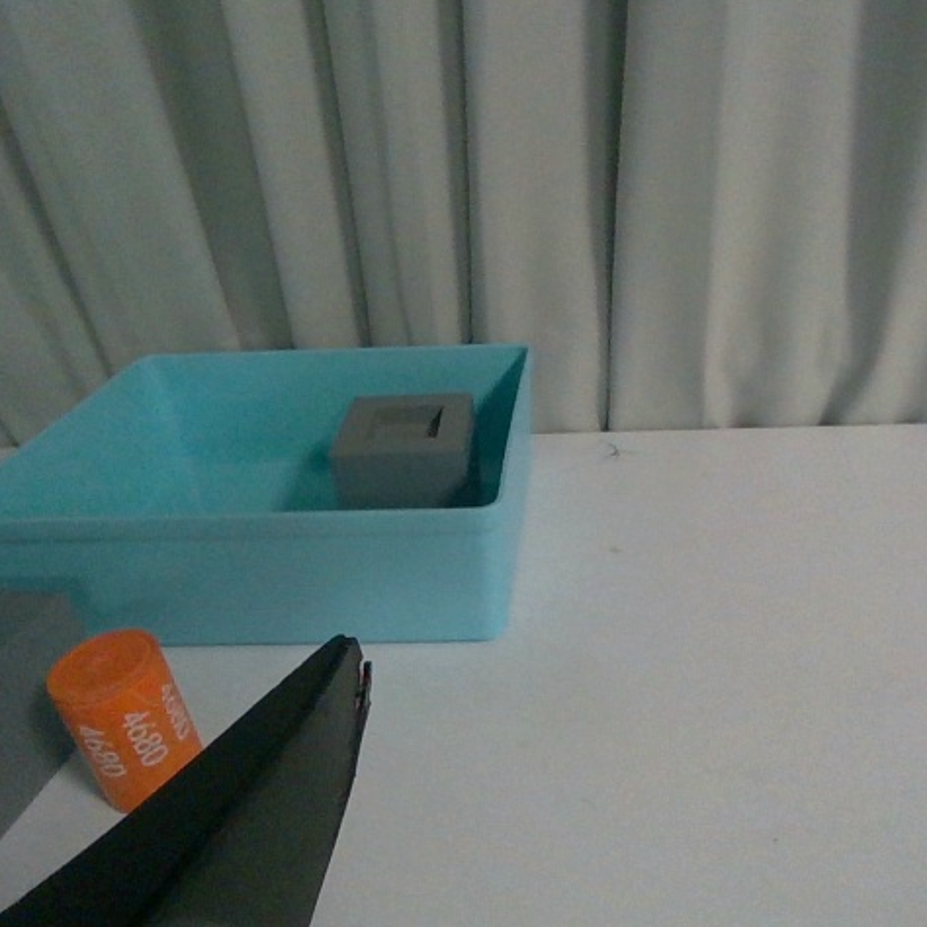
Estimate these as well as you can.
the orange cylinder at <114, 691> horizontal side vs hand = Left
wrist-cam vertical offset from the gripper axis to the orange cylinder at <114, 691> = Down 187 mm
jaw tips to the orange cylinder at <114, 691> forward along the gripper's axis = 169 mm
